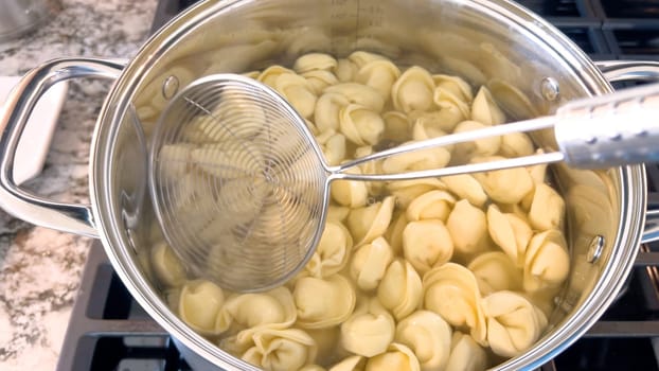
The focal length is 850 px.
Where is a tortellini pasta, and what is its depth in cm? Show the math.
Location: (456, 298)
Opposite edges: (433, 268), (485, 342)
Size in pixels = sqrt((485 - 433)^2 + (342 - 268)^2) = 90 px
Actual size ≈ 3.7 cm
Depth = focal length * actual size / size in pixels = 850 * 3.7 / 90 = 34.9 cm
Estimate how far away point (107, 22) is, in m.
0.463
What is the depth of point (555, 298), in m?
0.364
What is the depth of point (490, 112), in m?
0.407
